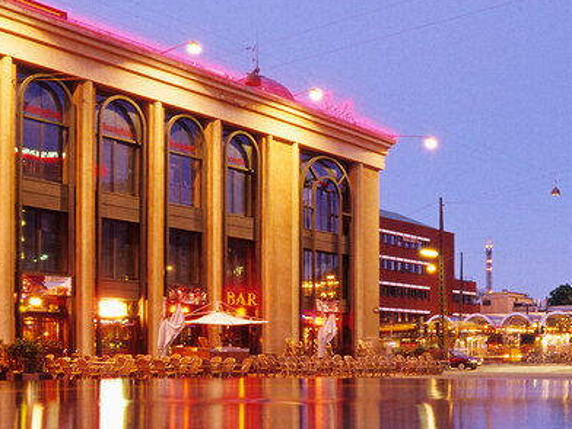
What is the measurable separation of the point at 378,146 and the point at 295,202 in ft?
31.8

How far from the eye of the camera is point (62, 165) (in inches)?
1456

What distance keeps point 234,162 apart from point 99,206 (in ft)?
31.2

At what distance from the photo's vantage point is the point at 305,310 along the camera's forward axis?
157 feet

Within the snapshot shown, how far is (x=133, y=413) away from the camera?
1527 cm

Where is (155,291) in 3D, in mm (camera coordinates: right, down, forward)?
(-6097, 3694, 38862)

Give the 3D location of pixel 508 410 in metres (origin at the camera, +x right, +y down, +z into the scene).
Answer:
(4.33, 3.82, 15.45)

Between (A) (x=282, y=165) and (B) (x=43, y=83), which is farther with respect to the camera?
(A) (x=282, y=165)

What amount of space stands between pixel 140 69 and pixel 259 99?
7665 mm

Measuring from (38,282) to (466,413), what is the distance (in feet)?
79.9

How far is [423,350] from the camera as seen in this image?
44137 millimetres

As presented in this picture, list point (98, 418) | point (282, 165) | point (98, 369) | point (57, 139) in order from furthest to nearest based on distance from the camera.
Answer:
point (282, 165)
point (57, 139)
point (98, 369)
point (98, 418)

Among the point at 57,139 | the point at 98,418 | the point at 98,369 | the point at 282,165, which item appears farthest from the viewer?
the point at 282,165

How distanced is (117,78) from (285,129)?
11413mm

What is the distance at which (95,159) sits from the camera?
3752cm

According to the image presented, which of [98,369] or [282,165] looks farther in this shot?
[282,165]

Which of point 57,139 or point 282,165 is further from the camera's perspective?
point 282,165

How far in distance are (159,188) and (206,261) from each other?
483cm

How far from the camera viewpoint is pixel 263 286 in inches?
1767

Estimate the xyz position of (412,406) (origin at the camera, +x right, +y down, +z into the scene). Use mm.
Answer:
(2640, 4013, 16696)

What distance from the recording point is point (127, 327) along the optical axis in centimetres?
3827

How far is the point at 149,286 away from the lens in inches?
1528

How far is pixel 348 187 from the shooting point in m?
52.7
